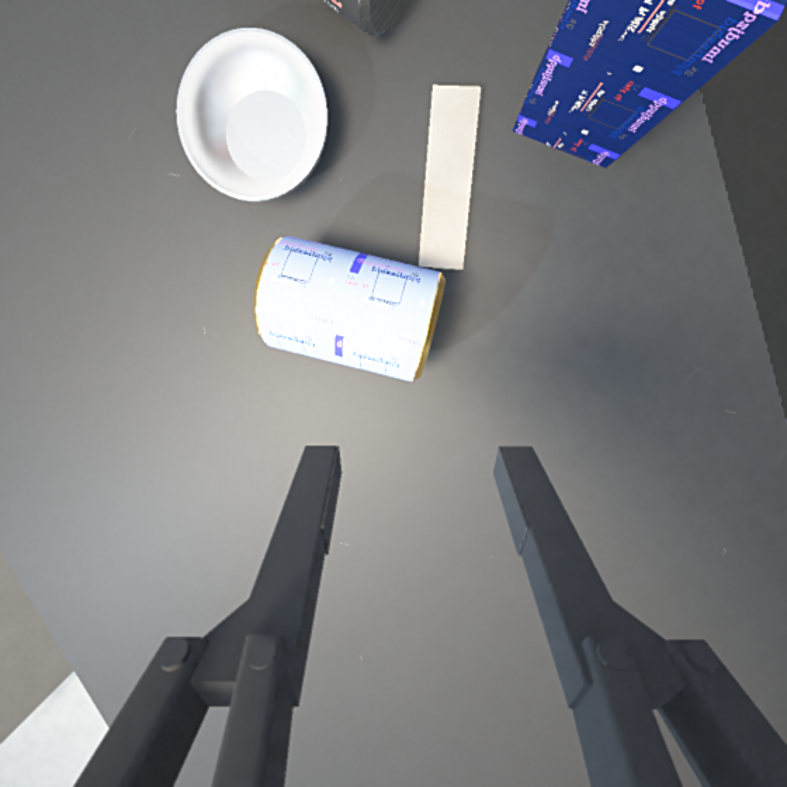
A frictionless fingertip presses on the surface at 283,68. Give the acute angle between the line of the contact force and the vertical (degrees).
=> 45°
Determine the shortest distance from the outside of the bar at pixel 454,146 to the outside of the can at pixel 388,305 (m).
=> 0.017 meters
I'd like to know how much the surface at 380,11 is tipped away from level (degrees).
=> 90°
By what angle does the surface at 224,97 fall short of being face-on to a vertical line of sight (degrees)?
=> 36°
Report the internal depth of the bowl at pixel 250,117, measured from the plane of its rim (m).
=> 0.024 meters
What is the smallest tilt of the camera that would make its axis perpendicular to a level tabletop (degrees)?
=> 11°
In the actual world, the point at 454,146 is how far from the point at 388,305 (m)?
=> 0.138 meters
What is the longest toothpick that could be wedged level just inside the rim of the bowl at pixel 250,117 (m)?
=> 0.097 meters
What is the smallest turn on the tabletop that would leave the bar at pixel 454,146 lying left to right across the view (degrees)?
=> 86°
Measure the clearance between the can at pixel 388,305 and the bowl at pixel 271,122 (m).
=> 0.031 meters
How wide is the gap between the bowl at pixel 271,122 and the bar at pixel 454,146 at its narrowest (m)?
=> 0.070 meters
